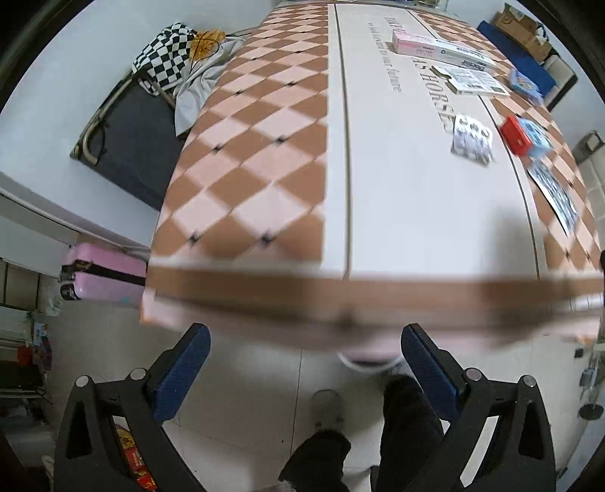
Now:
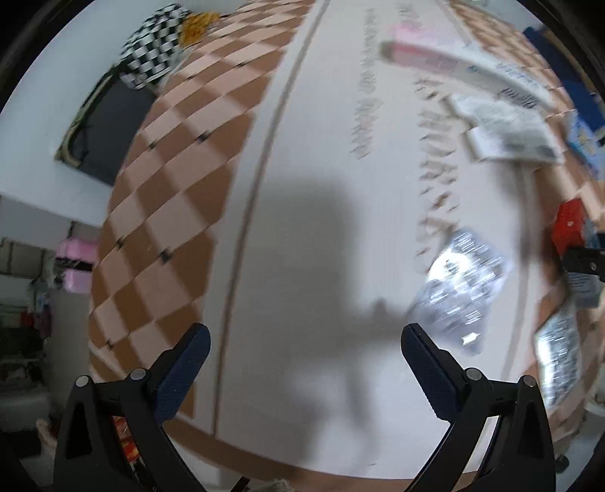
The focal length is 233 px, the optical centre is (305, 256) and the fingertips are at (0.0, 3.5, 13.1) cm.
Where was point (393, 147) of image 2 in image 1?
[412, 88]
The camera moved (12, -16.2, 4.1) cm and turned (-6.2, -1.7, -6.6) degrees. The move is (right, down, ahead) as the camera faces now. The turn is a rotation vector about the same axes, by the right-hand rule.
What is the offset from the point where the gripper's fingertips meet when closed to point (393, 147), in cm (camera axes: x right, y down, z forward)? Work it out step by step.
In image 1: (412, 88)
Lens distortion: too large to triangulate
Estimated depth ≈ 18.1 cm
Right of the camera ≈ 7.8 cm
Down from the camera ≈ -9.8 cm
From the fingertips = (right, down, depth) - fingertips = (7.8, -9.8, 18.1) - (0.0, 3.5, 13.1) = (7.8, -13.3, 5.0) cm
Between the fingers? no
